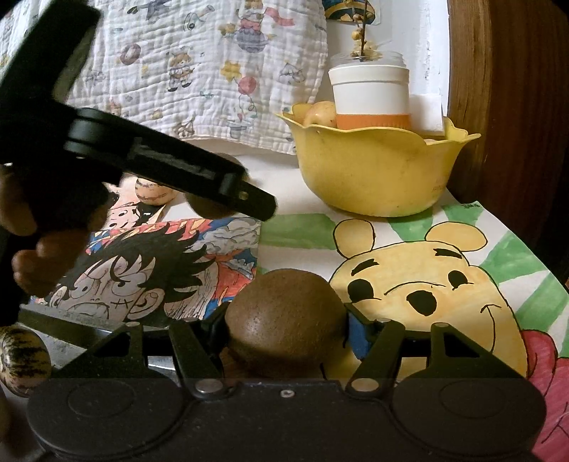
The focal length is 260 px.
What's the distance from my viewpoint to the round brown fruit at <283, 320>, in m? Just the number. 0.108
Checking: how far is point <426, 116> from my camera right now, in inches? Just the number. 9.6
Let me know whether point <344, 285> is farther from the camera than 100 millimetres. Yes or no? yes
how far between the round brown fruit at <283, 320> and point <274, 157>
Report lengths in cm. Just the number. 32.8
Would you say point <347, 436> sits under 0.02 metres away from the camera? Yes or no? no
